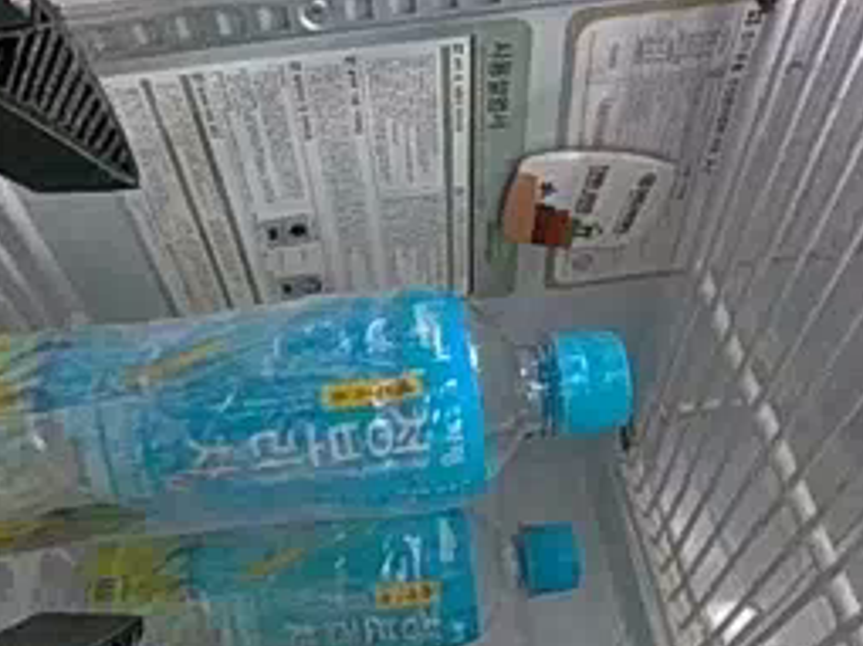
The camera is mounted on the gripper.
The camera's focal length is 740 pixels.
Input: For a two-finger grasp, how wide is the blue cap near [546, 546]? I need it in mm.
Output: The blue cap near [546, 546]: about 25 millimeters.
